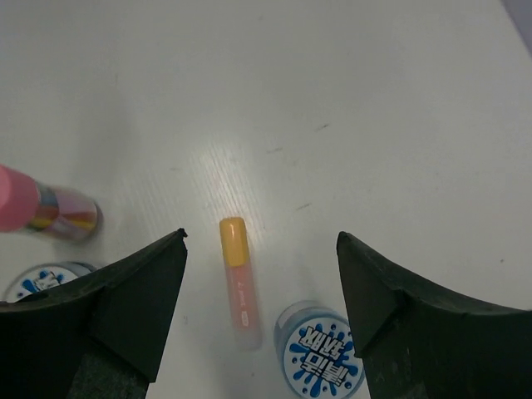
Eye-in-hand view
Question: The pen @ column 236, row 279: how wide?
Options: 2.4 cm | 0.6 cm | 1.2 cm | 4.8 cm
Answer: 2.4 cm

Question: From the camera's point of view, is the pen @ column 236, row 279 or the tub @ column 322, row 349 farther away?
Options: the tub | the pen
Answer: the pen

Question: Can u tell how long the pen @ column 236, row 279 is
Options: 12.1 cm | 8.2 cm
Answer: 12.1 cm

